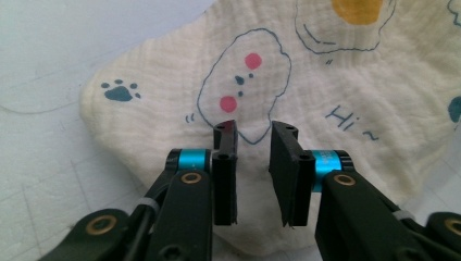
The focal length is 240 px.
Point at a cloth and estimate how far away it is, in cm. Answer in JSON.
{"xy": [338, 67], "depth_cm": 12.3}
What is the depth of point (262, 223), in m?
0.09
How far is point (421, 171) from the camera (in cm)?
10.4
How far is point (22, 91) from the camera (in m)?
0.12
